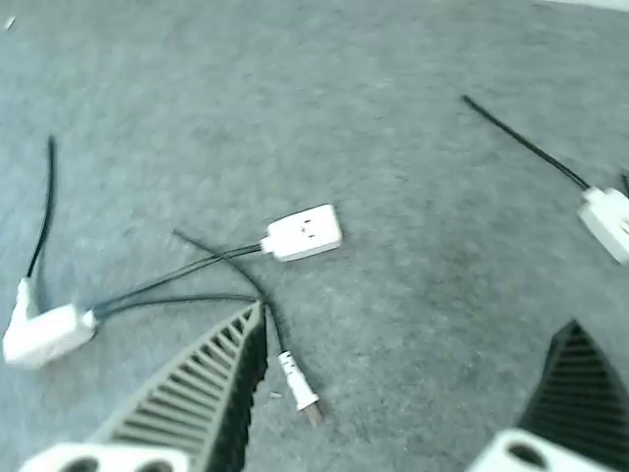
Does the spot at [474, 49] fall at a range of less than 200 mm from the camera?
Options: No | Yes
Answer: No
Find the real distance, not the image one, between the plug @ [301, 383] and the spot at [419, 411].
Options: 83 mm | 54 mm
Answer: 83 mm
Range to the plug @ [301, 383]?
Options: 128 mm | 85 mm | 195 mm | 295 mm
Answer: 295 mm
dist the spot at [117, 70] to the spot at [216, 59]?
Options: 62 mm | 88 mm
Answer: 88 mm
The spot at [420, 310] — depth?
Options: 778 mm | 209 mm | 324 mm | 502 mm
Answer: 324 mm
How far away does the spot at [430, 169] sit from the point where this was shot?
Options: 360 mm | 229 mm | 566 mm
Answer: 360 mm
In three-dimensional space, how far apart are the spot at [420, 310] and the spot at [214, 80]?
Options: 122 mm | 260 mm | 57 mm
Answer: 260 mm
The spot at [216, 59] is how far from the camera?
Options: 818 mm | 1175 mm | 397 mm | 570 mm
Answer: 397 mm
